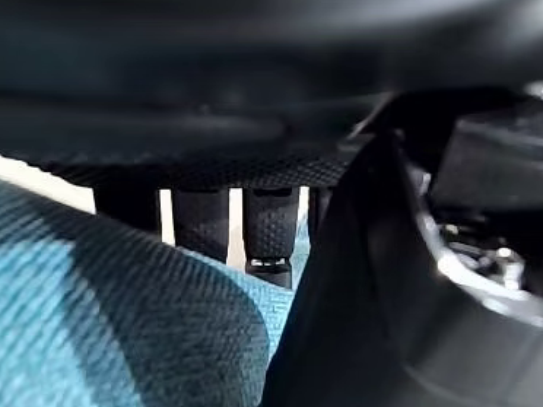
point 34,264 depth - 6.8cm
range to point 400,155 - 6.4cm
point 251,140 observed depth - 7.0cm
